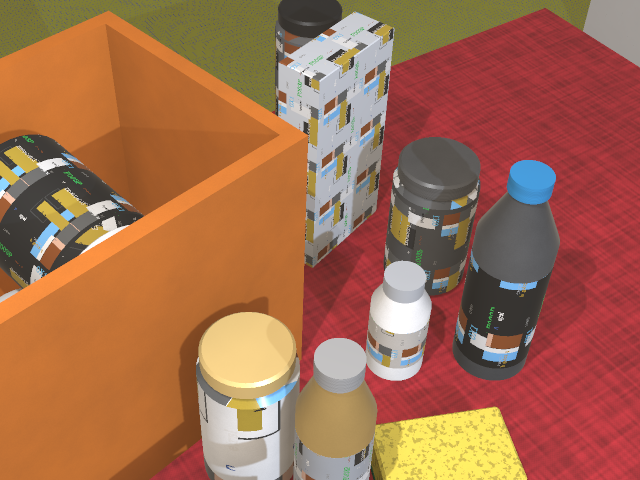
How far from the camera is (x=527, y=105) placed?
0.988 m

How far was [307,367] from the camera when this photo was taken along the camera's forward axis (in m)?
0.732

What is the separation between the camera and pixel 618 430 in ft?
2.296

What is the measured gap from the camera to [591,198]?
0.886 metres

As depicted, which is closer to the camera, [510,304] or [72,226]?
[72,226]

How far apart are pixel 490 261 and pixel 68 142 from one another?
12.54 inches

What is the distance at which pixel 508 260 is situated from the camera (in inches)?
25.24

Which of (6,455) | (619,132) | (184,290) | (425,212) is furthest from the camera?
(619,132)

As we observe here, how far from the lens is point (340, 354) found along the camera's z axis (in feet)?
1.774

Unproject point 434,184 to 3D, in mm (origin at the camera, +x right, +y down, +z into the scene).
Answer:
(85, -41, 706)

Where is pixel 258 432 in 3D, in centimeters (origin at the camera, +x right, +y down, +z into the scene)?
(-3.8, 12.0, 59.0)

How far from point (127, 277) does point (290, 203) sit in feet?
0.426

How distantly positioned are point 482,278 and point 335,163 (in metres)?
0.160

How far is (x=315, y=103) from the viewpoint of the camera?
2.266 ft

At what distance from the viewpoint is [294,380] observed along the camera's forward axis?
1.926ft

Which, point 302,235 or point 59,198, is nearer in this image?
point 59,198

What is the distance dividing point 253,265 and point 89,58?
0.198m

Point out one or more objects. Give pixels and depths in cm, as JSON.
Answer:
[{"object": "jar", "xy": [433, 210], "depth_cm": 71.6}, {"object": "bottle", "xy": [398, 322], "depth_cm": 68.0}]
